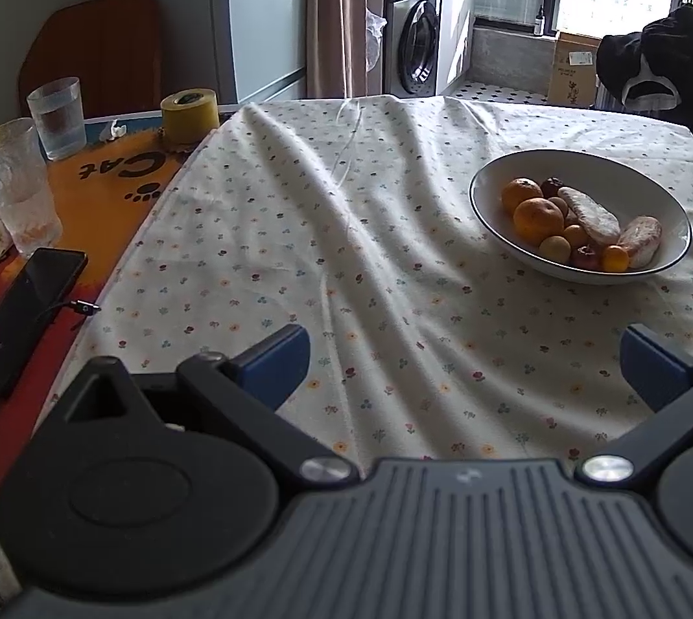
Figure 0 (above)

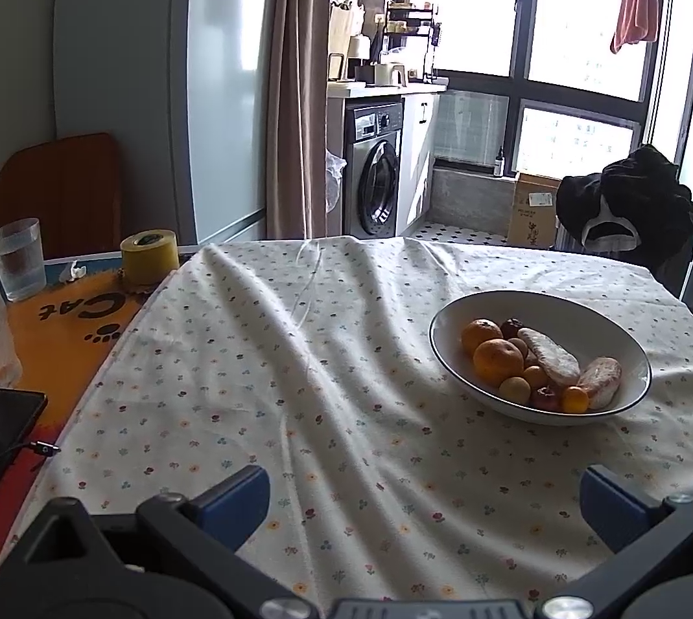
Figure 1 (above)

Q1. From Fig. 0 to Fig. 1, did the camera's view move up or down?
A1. up

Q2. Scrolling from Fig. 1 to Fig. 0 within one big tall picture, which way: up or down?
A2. down

